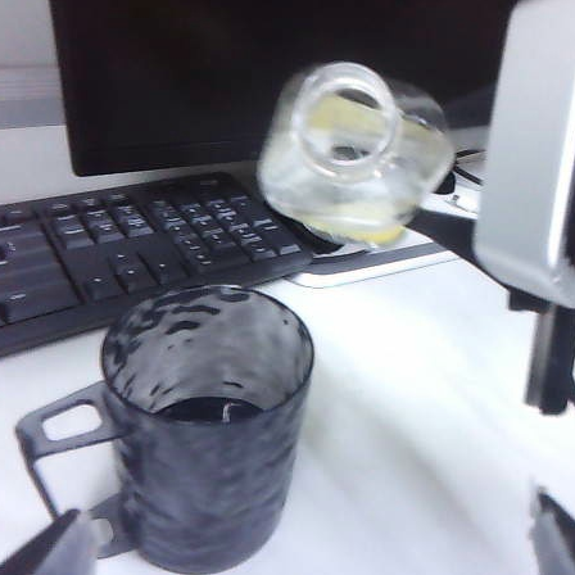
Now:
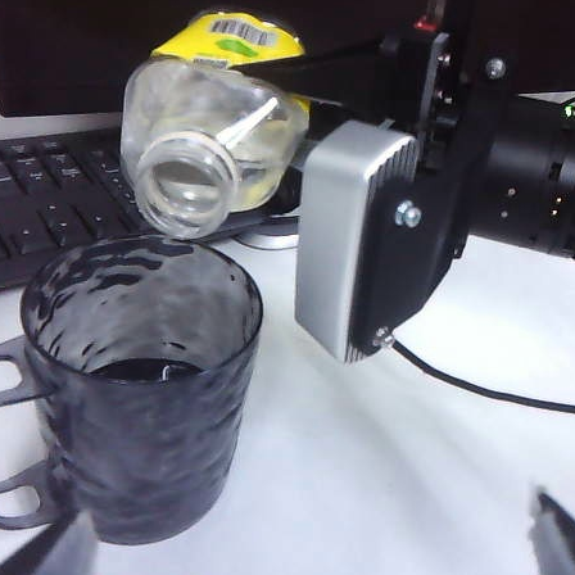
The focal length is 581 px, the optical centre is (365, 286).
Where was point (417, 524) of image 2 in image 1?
[467, 559]
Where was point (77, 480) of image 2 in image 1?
[147, 513]
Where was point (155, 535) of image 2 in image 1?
[218, 566]
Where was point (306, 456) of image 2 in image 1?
[357, 490]
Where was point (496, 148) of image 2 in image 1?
hidden
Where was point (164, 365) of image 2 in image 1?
[224, 403]
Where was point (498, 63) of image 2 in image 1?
moved
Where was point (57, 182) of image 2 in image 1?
[124, 232]
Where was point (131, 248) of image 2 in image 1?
[195, 296]
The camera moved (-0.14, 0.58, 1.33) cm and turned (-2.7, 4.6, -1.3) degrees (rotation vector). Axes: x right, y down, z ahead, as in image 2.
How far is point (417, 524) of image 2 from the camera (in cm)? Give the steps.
Match in image 1: (467, 559)
Lens distortion: small
With the camera's turn undone = (467, 559) rotated by (2.7, -4.6, 1.3) degrees = (412, 525)
Shift in x = 412 - 417 = -5 px, too small to triangulate
Depth by eye ≈ 26.4 cm
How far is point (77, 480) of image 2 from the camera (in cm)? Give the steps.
Match in image 1: (147, 513)
Lens distortion: small
With the camera's turn undone = (147, 513) rotated by (2.7, -4.6, 1.3) degrees = (91, 484)
Shift in x = 91 - 77 = 14 px
Pixels from centre = 91 - 365 = -274 px
Depth = (focal length × move right - pixels from centre × move ahead) / shift = (581 × (-0.14) - (-274) × 1.33) / 14 = (-81.34 - (-364.42)) / 14 = 283.08 / 14 = 20.2 cm
